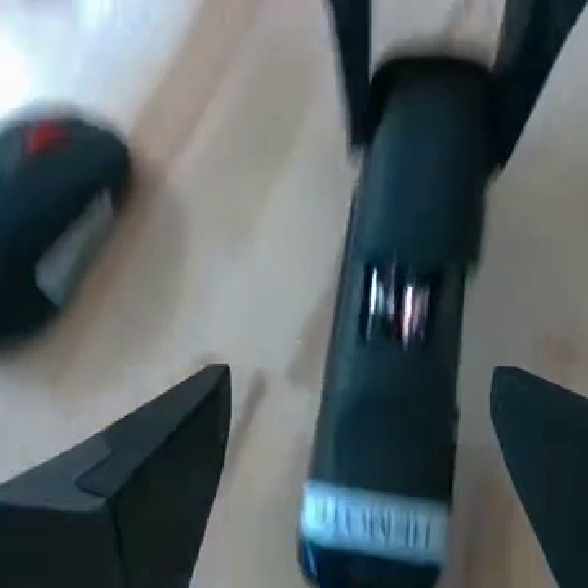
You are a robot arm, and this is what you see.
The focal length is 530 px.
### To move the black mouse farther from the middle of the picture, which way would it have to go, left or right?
left

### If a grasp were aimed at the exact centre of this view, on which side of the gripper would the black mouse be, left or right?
left

